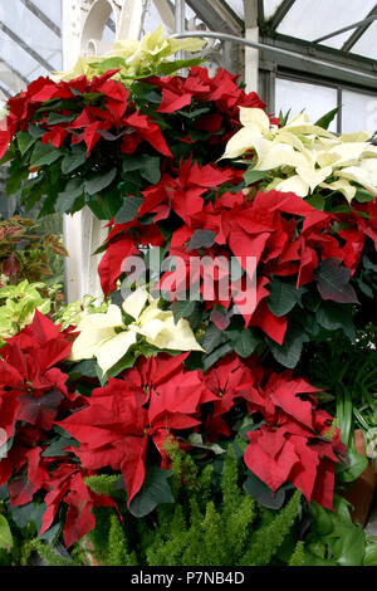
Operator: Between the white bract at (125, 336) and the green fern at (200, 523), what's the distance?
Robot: 0.42 metres.
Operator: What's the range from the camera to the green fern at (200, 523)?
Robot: 1.32 metres.
